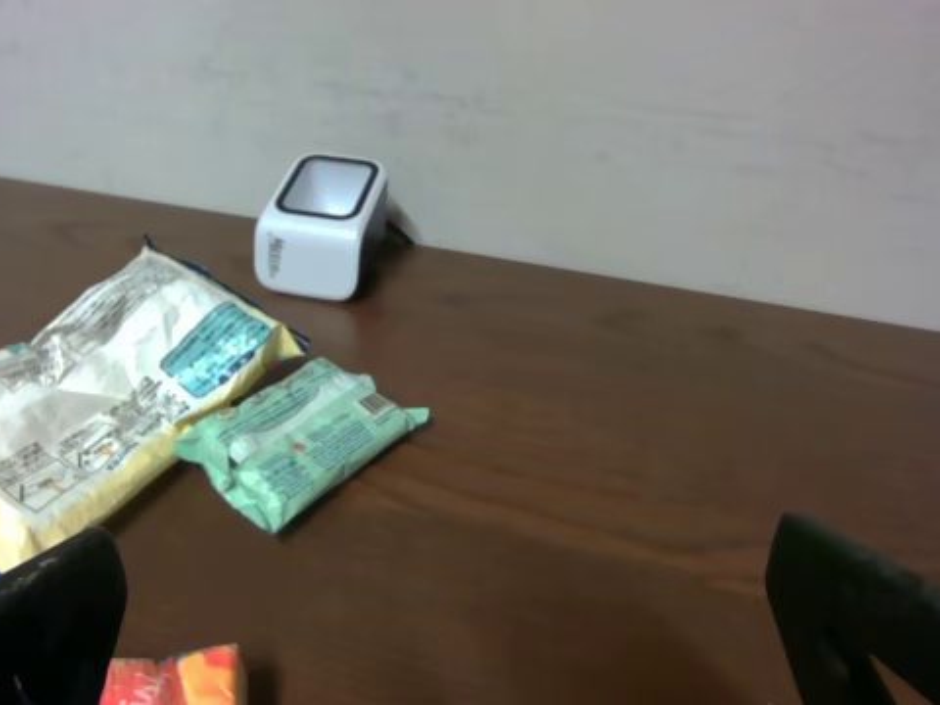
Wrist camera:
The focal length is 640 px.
To find the orange foil packet located at (200, 674) in a copy of this photo rotated 180 degrees, should you look on the right or left?
Options: left | right
right
Suppose a sound pulse were emitted from the camera. Which would it hit later, the green packet located at (279, 447) or the orange foil packet located at (200, 674)?
Options: the orange foil packet | the green packet
the green packet
Would a stick that only spans the distance from the camera to the orange foil packet located at (200, 674) be long enough to touch the green packet located at (279, 447) from the camera?
Options: no | yes
no
